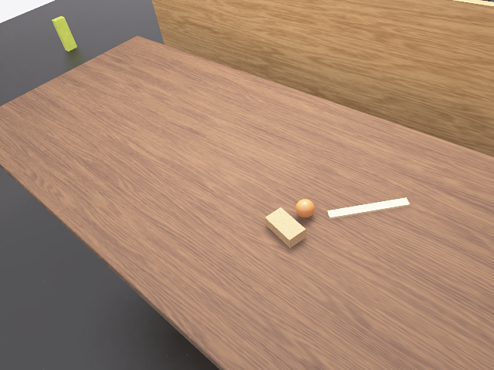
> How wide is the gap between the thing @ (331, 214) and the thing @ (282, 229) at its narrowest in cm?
~6.9 centimeters
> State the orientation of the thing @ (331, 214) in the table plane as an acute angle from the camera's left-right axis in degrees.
~6 deg
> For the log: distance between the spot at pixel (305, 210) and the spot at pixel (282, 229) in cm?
~6.5 centimeters
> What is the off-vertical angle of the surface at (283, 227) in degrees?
~89 deg
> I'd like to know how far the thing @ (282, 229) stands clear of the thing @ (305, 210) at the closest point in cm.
~1.9 centimeters
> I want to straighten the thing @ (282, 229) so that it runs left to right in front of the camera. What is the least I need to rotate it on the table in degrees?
~55 deg
